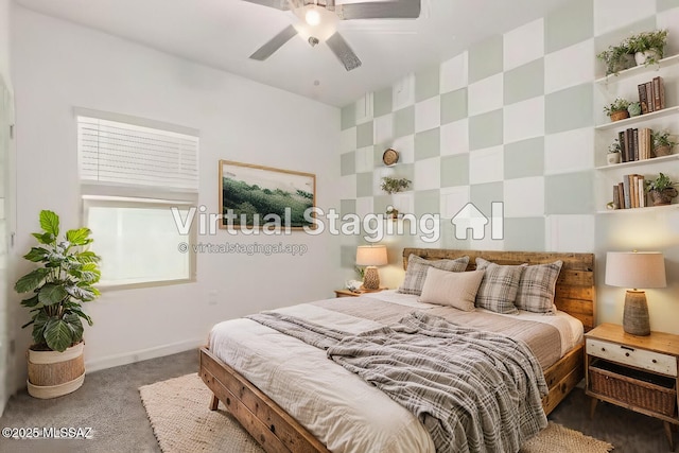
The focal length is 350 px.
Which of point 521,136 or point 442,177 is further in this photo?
point 442,177

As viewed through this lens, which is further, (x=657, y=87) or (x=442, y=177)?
(x=442, y=177)

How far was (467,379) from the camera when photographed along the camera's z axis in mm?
1562

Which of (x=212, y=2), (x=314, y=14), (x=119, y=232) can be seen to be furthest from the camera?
(x=119, y=232)

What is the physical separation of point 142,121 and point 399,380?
10.9ft

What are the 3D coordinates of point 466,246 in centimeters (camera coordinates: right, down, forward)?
(129, 21, 361)

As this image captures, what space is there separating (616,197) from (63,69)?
181 inches

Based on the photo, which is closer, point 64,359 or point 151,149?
point 64,359

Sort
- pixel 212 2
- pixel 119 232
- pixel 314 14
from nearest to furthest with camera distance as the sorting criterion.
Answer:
pixel 314 14, pixel 212 2, pixel 119 232

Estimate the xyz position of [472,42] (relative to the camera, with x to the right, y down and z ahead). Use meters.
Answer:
(1.31, -1.80, 3.47)

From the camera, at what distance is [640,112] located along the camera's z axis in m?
2.49

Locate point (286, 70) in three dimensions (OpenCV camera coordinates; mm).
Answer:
(-591, -1755, 3979)

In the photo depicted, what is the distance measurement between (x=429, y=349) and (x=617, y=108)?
2308 mm

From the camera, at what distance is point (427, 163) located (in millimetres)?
3996

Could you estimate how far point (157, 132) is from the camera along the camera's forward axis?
11.6 ft

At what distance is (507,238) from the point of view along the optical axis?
10.8ft

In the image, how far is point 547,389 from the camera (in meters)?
2.00

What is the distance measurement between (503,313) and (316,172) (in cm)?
300

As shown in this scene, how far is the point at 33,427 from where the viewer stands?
2.26 m

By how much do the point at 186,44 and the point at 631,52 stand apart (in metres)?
3.72

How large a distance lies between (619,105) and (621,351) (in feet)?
5.72

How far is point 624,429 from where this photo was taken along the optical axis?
7.36 ft

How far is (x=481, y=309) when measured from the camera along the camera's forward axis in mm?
2896
